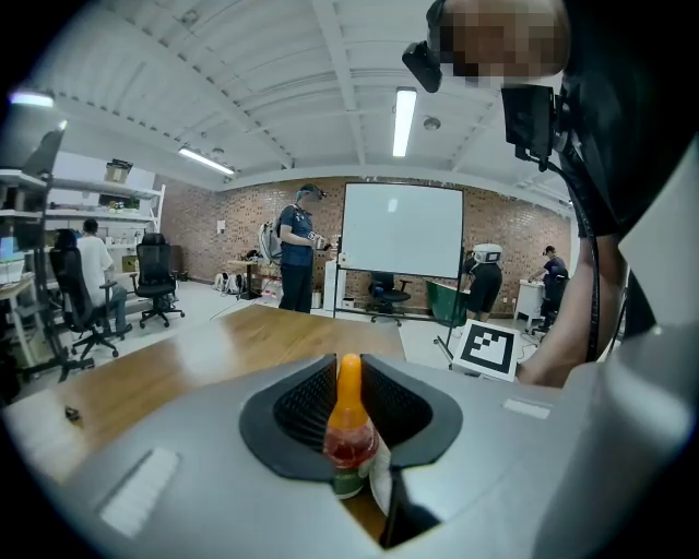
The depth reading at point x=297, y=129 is 2.05 metres.
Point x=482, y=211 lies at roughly 2.52 metres from the camera.
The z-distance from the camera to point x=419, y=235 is 1.51 metres.
